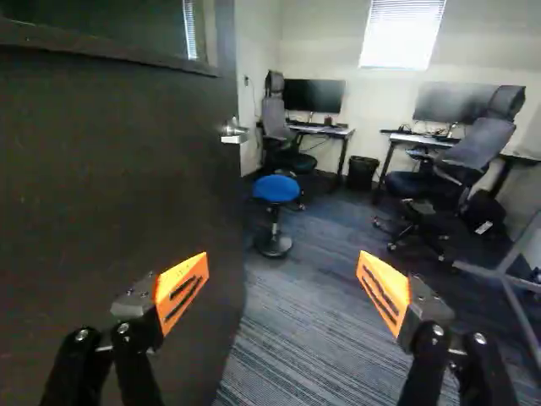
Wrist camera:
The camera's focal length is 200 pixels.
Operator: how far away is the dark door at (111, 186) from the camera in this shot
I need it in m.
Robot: It's 0.284 m away.
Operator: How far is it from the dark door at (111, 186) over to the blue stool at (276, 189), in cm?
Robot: Around 107.8 cm, point to point.
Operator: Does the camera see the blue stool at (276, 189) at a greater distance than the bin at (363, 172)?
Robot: No.
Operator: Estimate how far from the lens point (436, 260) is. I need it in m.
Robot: Roughly 1.604 m from the viewpoint.
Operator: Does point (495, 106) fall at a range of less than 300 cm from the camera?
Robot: Yes.
